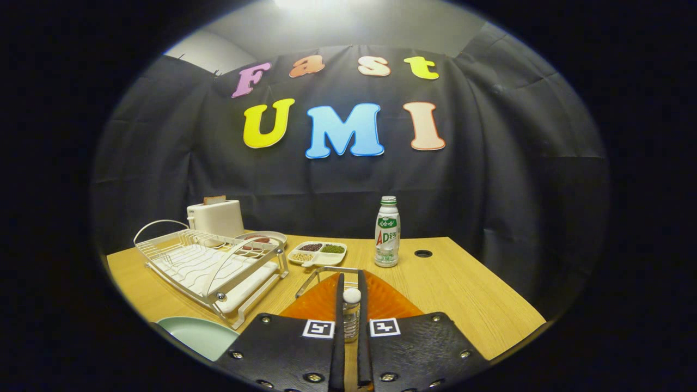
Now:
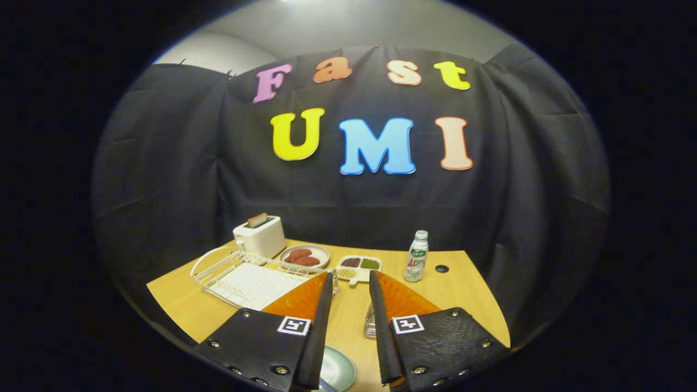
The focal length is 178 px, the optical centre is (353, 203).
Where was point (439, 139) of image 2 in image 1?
[408, 122]
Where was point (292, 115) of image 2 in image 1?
[264, 106]
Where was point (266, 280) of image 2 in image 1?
[210, 257]
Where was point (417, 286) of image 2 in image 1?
[393, 272]
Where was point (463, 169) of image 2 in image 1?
[435, 149]
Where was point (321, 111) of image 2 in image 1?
[292, 101]
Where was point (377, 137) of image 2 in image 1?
[343, 121]
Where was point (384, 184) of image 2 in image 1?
[352, 167]
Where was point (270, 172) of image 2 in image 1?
[238, 161]
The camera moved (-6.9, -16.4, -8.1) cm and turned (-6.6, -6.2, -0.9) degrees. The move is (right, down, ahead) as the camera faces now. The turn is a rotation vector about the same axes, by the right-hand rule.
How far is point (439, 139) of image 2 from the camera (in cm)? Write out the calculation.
Same point in image 1: (408, 122)
Lens distortion: too large to triangulate
Estimated depth ~ 71.5 cm
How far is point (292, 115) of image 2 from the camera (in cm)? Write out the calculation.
Same point in image 1: (264, 106)
Lens distortion: too large to triangulate
Estimated depth ~ 79.6 cm
